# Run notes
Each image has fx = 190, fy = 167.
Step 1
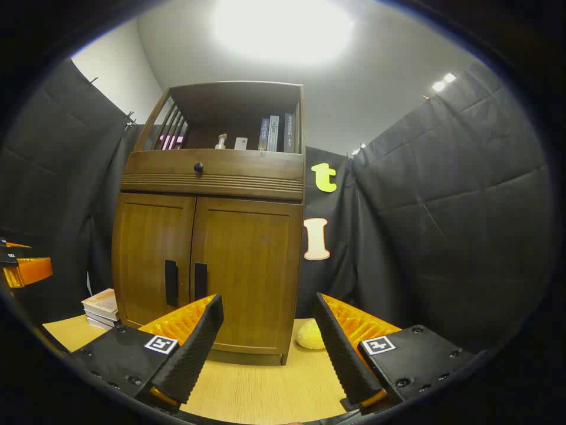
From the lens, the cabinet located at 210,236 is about 43.9 centimetres away.
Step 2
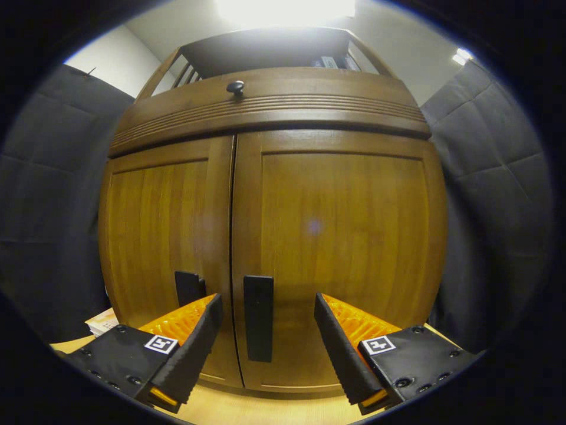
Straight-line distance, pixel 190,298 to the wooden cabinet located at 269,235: 12.0 centimetres.
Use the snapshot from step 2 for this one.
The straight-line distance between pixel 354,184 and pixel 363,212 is 3.6 centimetres.
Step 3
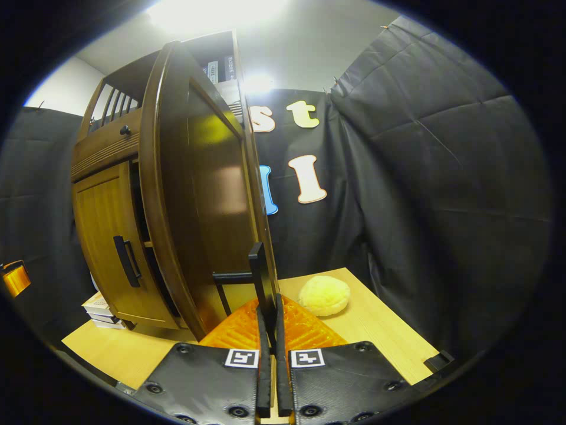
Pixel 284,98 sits 117.2 centimetres from the camera.
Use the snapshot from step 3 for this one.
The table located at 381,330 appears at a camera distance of 39.3 centimetres.
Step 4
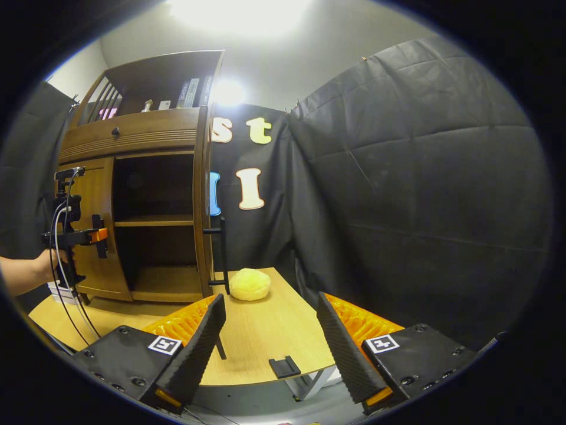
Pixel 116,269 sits 38.3 centimetres from the camera.
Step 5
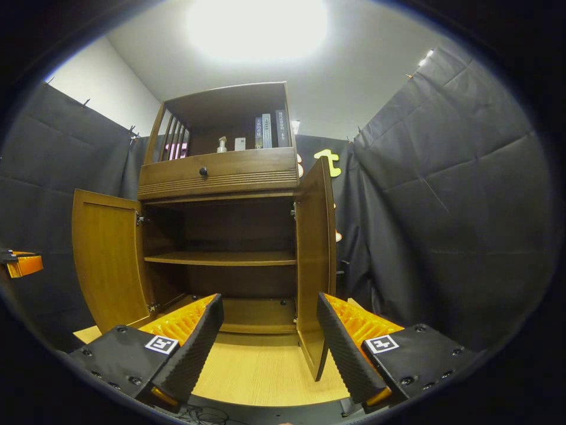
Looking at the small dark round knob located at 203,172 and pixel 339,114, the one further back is pixel 339,114.
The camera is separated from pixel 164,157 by 72.1 centimetres.
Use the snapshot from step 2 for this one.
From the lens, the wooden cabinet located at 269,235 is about 20.1 centimetres away.
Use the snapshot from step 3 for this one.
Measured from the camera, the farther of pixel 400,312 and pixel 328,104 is pixel 328,104.
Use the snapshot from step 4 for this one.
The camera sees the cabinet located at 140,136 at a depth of 38.6 centimetres.
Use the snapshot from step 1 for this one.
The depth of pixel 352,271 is 115.4 centimetres.
